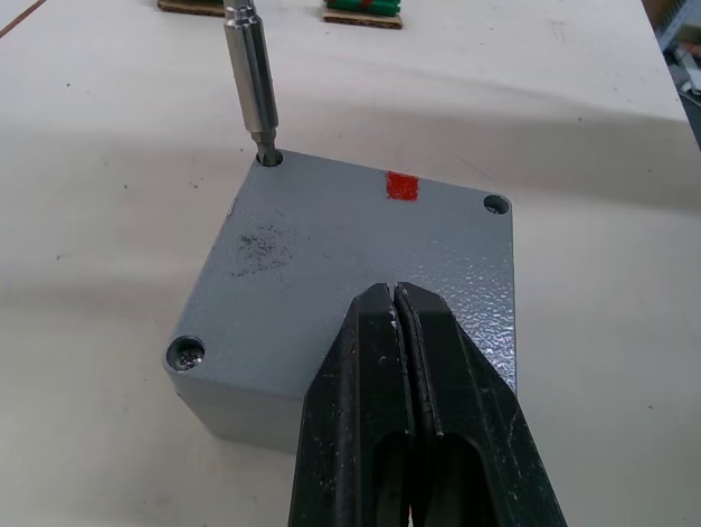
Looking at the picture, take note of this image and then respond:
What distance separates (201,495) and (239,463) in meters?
0.01

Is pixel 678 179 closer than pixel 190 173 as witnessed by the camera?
No

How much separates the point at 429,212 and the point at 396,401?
0.07 metres

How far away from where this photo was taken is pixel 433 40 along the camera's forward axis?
275mm

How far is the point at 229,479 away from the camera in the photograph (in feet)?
0.41

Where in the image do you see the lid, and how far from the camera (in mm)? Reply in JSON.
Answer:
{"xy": [362, 263], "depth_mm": 110}

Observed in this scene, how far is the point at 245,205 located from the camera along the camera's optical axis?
11.5 centimetres

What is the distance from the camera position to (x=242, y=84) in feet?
0.36

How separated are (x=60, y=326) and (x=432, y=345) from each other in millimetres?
129

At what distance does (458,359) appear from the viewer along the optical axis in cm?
6.8

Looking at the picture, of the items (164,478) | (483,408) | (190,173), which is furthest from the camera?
(190,173)

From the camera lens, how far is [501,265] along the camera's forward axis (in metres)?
0.11

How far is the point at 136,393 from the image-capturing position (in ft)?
0.44

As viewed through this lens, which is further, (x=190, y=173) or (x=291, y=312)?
(x=190, y=173)

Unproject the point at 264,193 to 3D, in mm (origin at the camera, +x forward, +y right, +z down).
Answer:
(118, -23, -19)

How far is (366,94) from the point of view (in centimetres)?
23.4

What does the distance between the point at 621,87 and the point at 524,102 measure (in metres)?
0.08

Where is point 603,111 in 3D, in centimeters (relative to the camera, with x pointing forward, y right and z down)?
(25.7, 14.9, -9.0)
